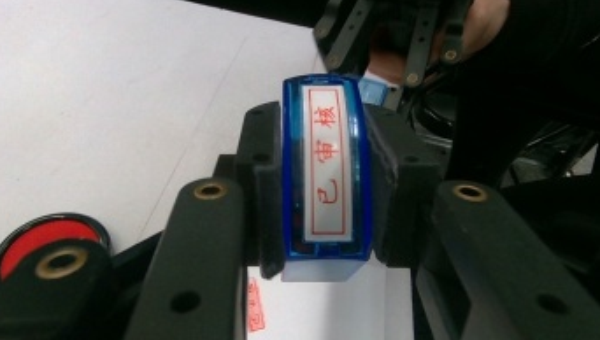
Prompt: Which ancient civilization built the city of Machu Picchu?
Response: Machu Picchu was built by the Inca civilization.

Prompt: The blue self-inking stamp @ <325, 179> further away than the spot at <179, 233>? True or false?
Response: true

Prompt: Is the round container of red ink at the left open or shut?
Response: The round container is open, with its red surface showing.

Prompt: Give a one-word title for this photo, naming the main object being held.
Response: Stamp

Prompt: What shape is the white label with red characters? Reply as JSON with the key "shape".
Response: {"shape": "rectangle"}

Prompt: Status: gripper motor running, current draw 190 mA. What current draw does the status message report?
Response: The status message reports a current draw of 190 mA.

